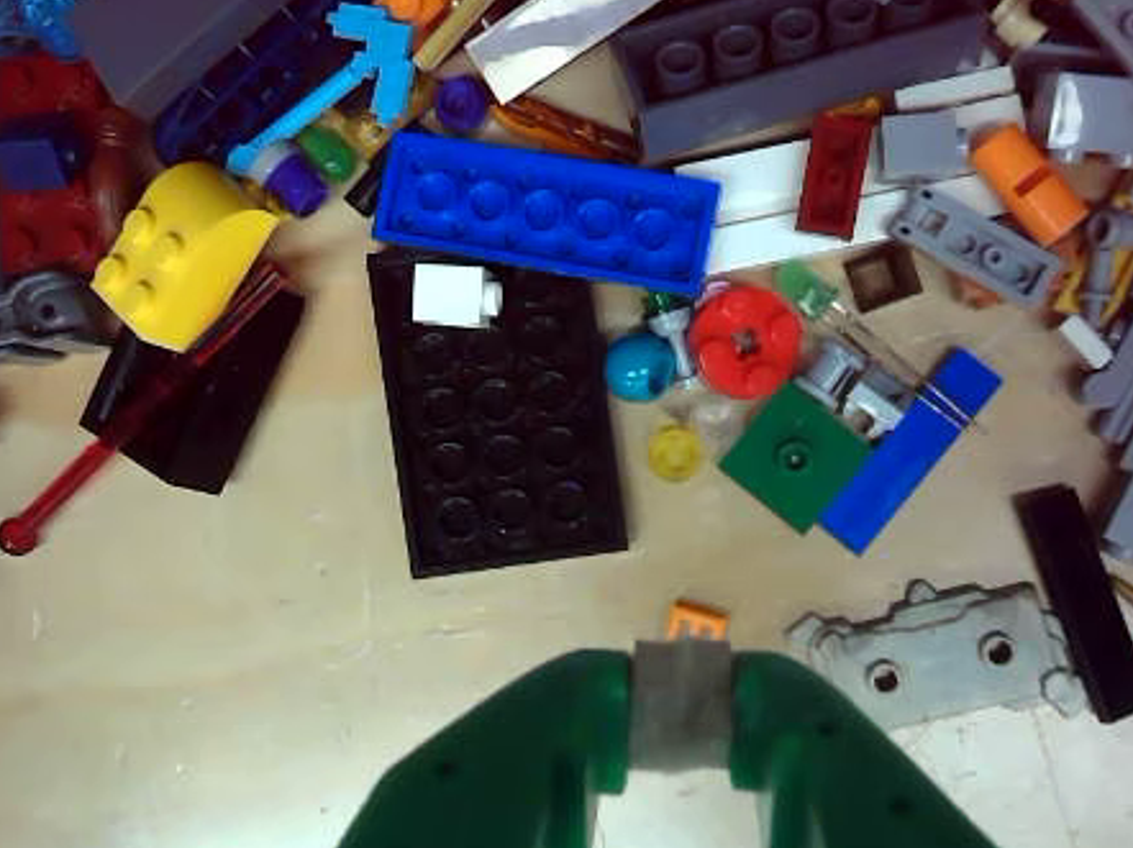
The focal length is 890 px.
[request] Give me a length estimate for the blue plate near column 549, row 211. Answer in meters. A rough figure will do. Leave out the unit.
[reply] 0.07
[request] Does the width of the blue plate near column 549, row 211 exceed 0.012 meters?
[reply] yes
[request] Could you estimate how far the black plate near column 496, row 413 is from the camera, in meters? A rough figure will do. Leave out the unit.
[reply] 0.20
